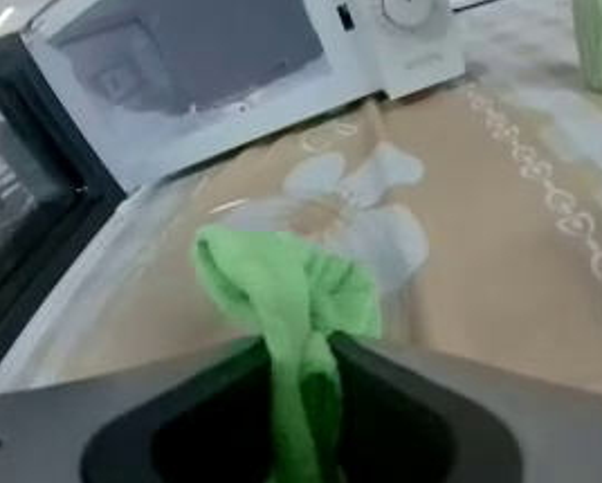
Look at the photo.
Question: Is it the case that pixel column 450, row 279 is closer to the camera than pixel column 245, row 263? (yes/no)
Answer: no

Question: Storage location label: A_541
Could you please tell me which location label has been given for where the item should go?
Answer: The label is A_541.

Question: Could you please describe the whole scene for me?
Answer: A dark gripper is holding a green cloth above a surface covered with a tan cloth that has a white flower design. Behind it is a white microwave with its door open and a dial on its front.

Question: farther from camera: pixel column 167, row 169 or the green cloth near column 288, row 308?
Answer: pixel column 167, row 169

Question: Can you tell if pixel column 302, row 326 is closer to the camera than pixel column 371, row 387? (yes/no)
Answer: no

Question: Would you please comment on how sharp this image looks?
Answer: The image is rather soft and blurry overall.

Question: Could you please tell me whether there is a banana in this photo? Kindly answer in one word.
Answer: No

